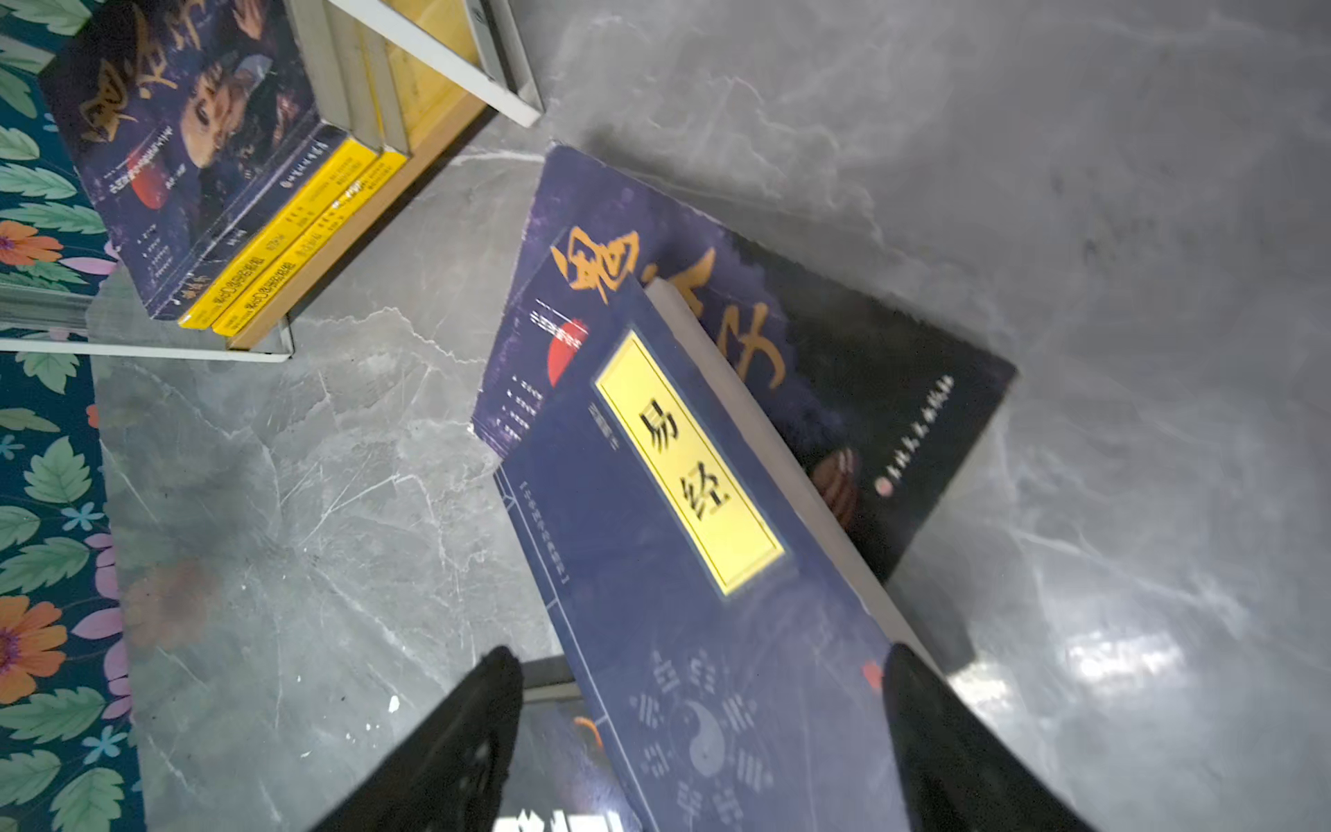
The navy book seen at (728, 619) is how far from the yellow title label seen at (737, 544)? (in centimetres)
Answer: 2.6 centimetres
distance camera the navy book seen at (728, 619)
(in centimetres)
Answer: 16.5 centimetres
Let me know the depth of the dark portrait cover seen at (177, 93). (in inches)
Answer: 10.1 inches
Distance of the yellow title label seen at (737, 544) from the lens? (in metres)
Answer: 0.161 metres
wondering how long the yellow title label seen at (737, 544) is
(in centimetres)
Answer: 9.2 centimetres
